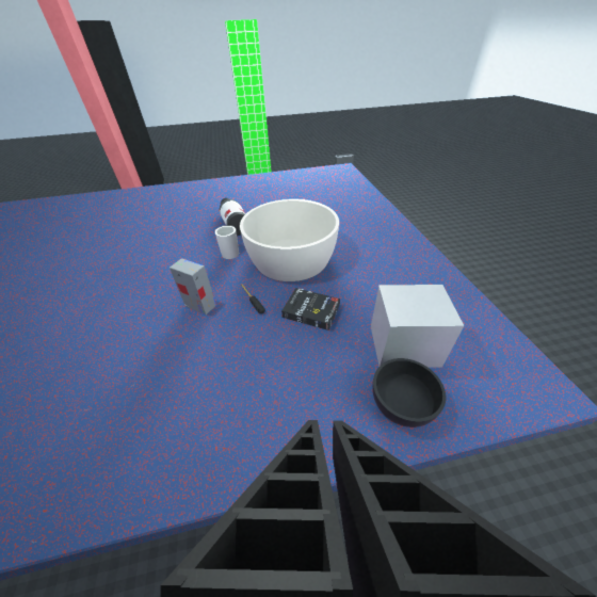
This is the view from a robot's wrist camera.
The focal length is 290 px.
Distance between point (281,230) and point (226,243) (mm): 135 mm
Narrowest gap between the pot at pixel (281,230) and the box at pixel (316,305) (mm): 31 mm
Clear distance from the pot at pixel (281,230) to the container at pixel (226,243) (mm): 22 mm
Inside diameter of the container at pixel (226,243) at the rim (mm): 37 mm
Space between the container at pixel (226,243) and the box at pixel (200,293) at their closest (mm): 124 mm
